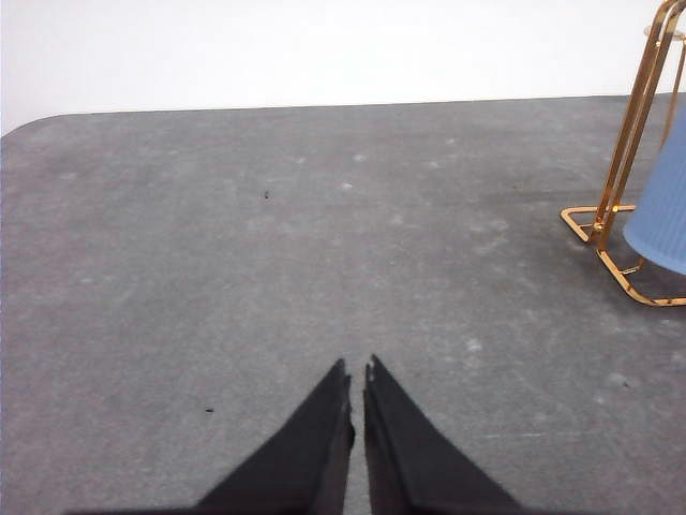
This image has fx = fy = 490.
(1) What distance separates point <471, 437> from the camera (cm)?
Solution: 23.8
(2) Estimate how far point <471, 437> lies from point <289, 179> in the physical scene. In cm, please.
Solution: 32.9
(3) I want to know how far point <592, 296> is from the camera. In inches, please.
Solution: 12.8
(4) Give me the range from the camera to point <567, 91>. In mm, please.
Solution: 707
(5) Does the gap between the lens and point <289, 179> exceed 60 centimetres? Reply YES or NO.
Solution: NO
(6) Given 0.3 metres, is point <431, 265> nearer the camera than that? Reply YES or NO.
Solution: NO
